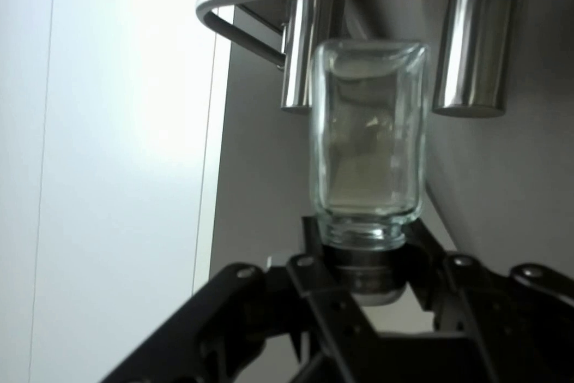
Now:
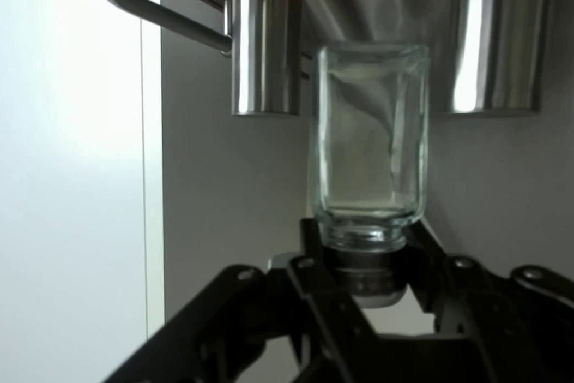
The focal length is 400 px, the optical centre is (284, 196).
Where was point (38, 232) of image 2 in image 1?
[114, 213]
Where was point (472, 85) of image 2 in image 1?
[454, 82]
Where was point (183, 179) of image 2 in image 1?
[237, 174]
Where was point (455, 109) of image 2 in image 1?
[442, 104]
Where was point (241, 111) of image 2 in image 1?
[287, 105]
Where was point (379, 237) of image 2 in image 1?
moved
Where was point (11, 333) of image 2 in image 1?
[81, 299]
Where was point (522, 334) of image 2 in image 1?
on the gripper
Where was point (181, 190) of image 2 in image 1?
[234, 183]
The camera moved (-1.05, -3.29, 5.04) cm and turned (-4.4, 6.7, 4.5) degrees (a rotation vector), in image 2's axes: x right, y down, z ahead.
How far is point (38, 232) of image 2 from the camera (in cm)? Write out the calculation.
Match in image 1: (114, 213)
Lens distortion: small
Without the rotation = (114, 213) rotated by (4.4, -6.7, -4.5) degrees = (57, 198)
Disparity in y = 198 - 232 = -34 px
Pixels from centre = 198 - 196 = 2 px
Depth = (focal length · move down - pixels from centre · move ahead) / disparity = (400 · (-3.29) - 2 · 5.04) / (-34) = (-1316 - 10.08) / (-34) = -1326.08 / (-34) = 39.0 cm
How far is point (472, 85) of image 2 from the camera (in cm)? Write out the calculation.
Match in image 1: (454, 82)
Lens distortion: small
Without the rotation = (454, 82) rotated by (4.4, -6.7, -4.5) degrees = (394, 42)
Disparity in x = 394 - 472 = -78 px
Pixels from centre = 394 - 284 = 110 px
Depth = (focal length · move right - pixels from centre · move ahead) / disparity = (400 · (-1.05) - 110 · 5.04) / (-78) = (-420 - 554.4) / (-78) = -974.4 / (-78) = 12.5 cm
